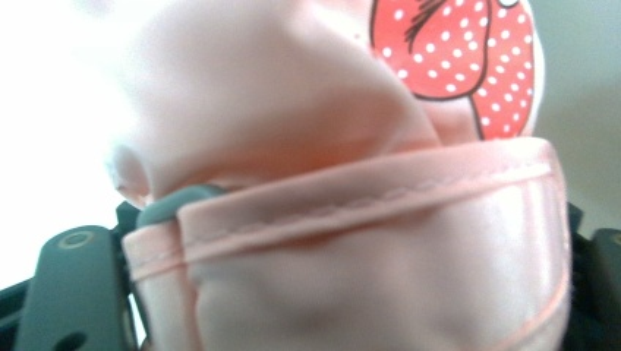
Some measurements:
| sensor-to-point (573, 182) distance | 13 centimetres |
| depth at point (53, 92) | 13 centimetres |
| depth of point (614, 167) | 13 centimetres |
